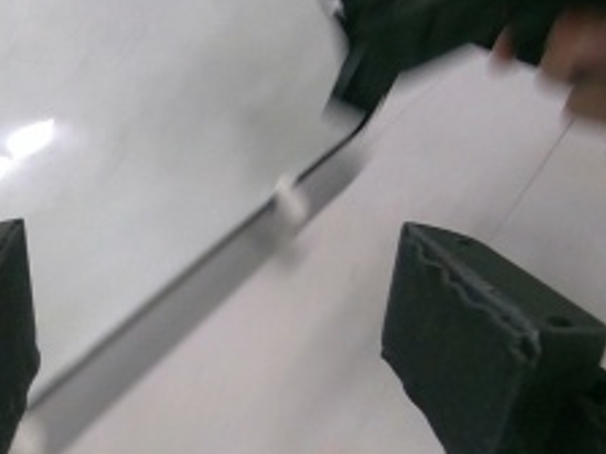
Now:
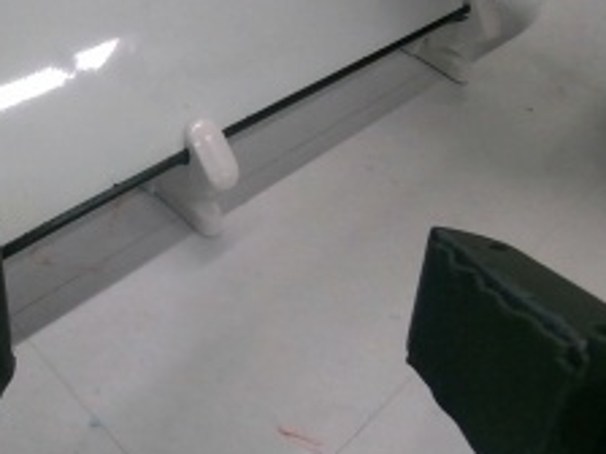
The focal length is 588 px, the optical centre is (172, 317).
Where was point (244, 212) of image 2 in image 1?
[73, 453]
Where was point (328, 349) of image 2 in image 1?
out of view
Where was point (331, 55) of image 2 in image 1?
[134, 293]
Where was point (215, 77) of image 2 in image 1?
hidden
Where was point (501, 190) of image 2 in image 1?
[325, 373]
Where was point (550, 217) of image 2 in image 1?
[371, 395]
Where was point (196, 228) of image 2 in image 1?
out of view
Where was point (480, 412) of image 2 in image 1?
on the gripper
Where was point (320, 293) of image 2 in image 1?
out of view
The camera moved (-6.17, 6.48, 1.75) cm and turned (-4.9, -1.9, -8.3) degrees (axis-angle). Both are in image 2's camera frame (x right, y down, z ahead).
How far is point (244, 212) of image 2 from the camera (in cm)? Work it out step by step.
In image 1: (73, 453)
Lens distortion: small
Corrected for the turn = (73, 453) rotated by (4.9, 1.9, 8.3) degrees = (80, 387)
Parallax in y = 387 − 212 = 175 px
Pixels from centre = 387 − 317 = 70 px
Depth = (focal length × move down − pixels from centre × move ahead) ÷ parallax = (588 × 6.48 − 70 × 1.75) ÷ 175 = (3810.24 − 122.5) ÷ 175 = 3687.74 ÷ 175 = 21.1 cm
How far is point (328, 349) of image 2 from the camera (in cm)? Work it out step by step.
In image 1: out of view, so can't triangulate
Estimated depth ≈ 18.1 cm
